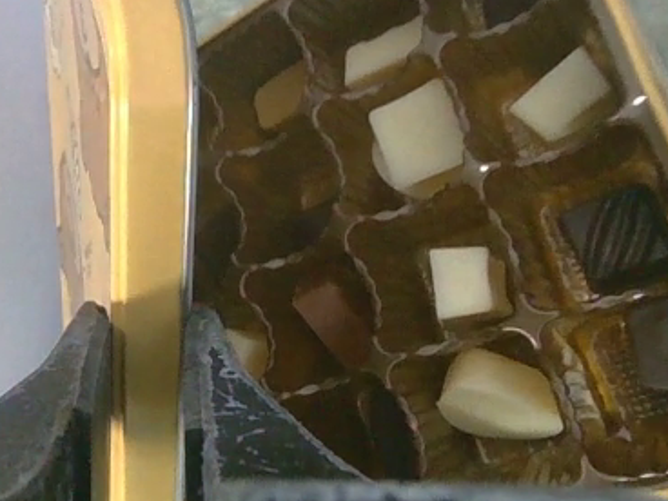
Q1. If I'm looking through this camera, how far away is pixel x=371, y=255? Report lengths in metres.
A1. Roughly 0.243 m

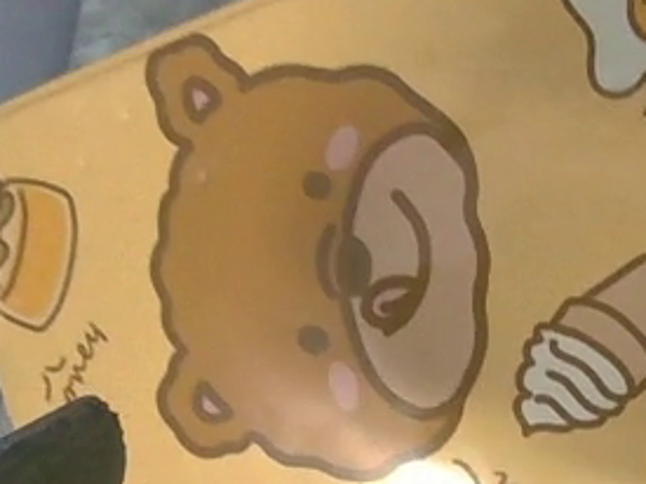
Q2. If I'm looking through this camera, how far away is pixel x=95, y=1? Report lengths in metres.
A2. Roughly 0.289 m

